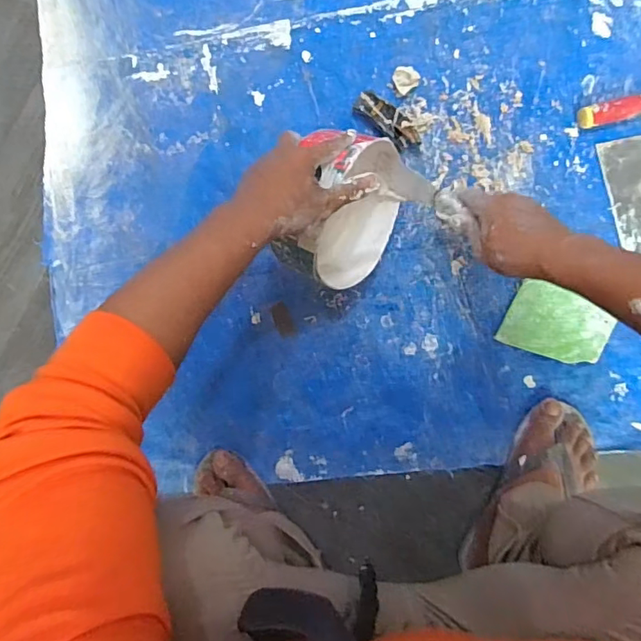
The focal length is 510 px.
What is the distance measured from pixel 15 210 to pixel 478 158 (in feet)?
2.154

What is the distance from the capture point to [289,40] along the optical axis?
66.6 cm

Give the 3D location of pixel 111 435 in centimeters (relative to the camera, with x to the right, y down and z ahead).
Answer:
(-13.2, 7.1, 31.9)

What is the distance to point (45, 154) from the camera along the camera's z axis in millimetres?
684

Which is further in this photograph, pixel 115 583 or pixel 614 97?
pixel 614 97

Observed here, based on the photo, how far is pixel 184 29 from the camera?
2.205 feet

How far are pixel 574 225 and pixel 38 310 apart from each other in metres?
0.746

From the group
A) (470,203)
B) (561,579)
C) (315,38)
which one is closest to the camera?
(561,579)

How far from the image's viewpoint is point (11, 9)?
66.4 cm

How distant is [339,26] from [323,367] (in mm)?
470

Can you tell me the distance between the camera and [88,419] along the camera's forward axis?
318 mm

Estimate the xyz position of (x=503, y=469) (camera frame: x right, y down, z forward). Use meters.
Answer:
(0.235, 0.189, 0.695)

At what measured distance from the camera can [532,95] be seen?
0.665m

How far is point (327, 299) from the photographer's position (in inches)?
27.29

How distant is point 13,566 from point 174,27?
0.688m

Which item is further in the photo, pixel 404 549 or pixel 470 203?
pixel 404 549

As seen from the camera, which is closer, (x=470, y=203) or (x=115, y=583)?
(x=115, y=583)

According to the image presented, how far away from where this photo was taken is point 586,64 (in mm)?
663

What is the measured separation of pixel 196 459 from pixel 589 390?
20.86 inches

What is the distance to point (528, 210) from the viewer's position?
520 mm

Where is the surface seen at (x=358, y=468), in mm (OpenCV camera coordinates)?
(48, 194, 705)

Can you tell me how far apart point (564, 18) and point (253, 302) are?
56.3 centimetres

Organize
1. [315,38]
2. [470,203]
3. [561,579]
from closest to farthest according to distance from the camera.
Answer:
1. [561,579]
2. [470,203]
3. [315,38]
